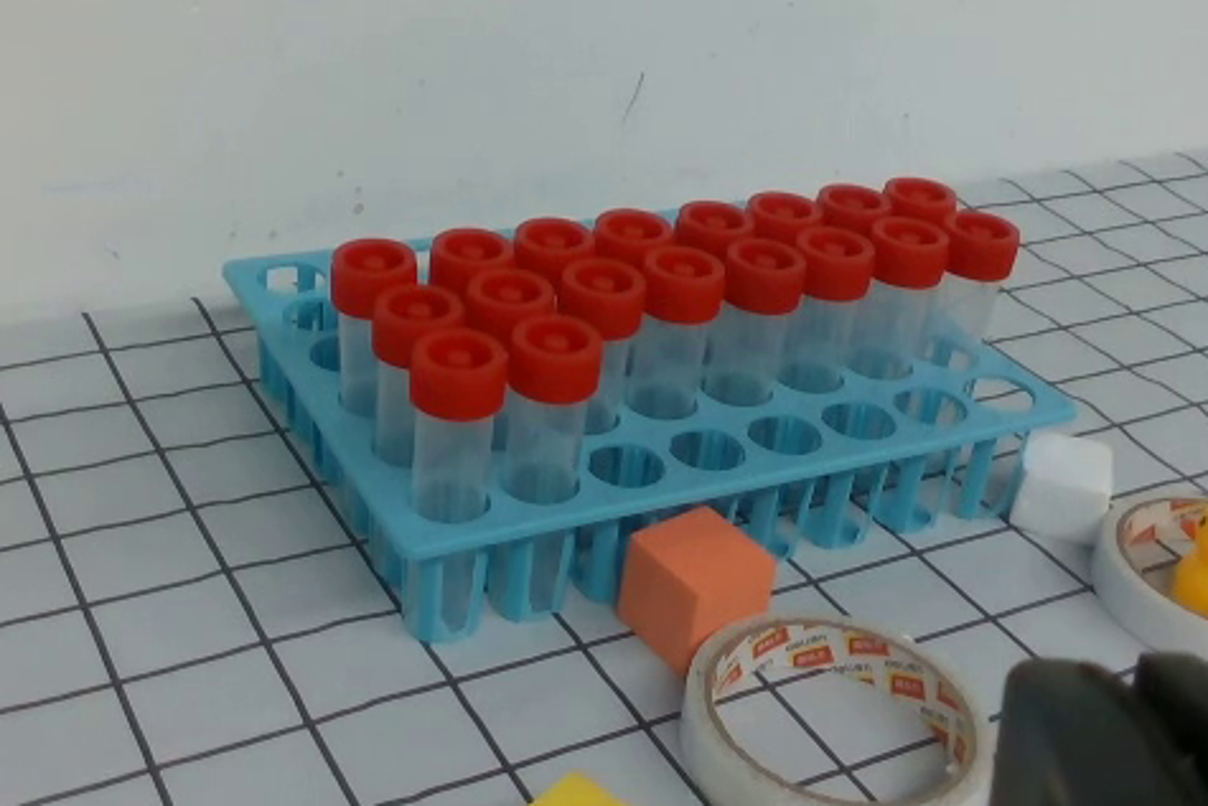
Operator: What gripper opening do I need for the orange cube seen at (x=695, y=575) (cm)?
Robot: I'd estimate 4.7 cm.
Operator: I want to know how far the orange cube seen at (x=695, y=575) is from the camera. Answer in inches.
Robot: Looks like 19.4 in.
